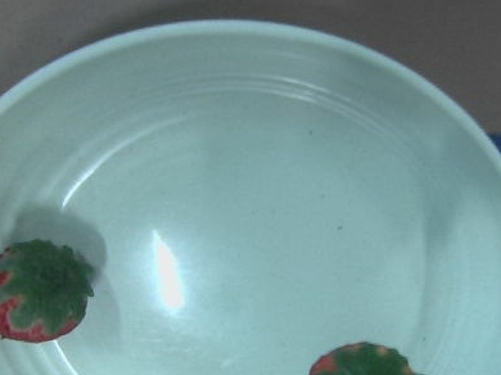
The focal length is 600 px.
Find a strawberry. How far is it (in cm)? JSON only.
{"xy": [36, 289], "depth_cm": 17.3}
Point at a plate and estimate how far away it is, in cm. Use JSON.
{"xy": [276, 199], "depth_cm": 19.1}
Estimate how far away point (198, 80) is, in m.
0.162
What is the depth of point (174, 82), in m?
0.162
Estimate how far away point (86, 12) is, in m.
0.165
